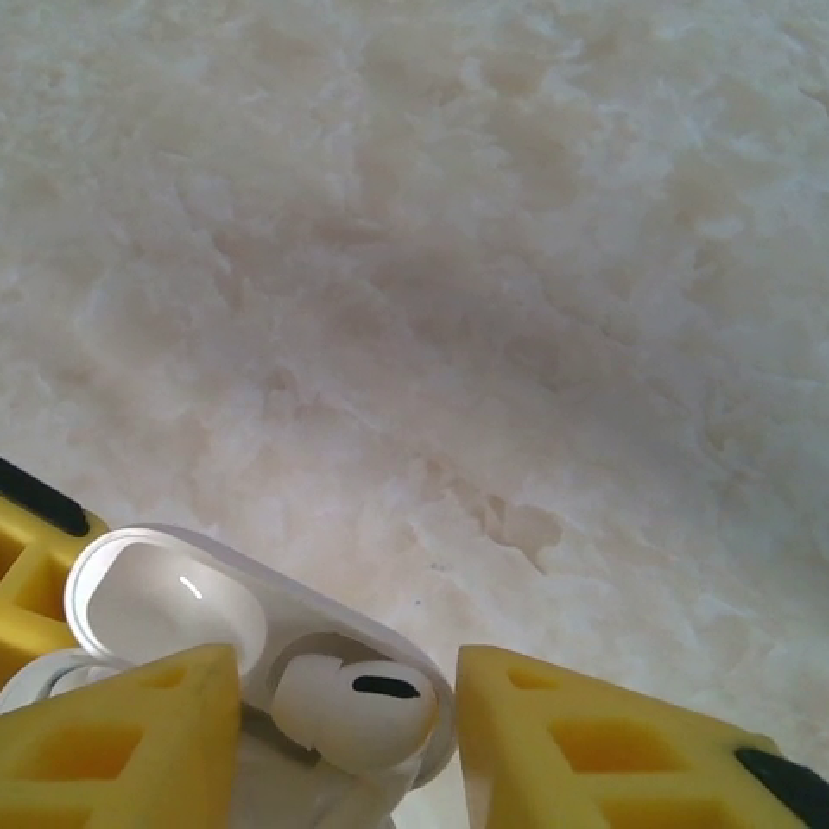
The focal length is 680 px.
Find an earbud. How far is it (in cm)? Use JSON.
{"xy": [367, 715], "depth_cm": 8.9}
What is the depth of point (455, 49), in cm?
42.5
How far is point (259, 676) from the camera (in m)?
0.097
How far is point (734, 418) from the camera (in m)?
0.347
